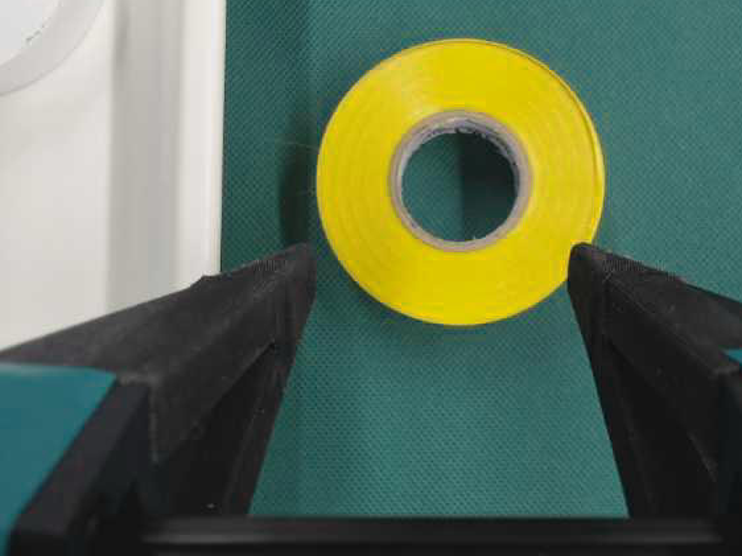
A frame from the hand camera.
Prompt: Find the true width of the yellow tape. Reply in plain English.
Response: Roughly 7.2 cm.

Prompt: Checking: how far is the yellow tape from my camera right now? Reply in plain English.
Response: I'd estimate 21.5 cm.

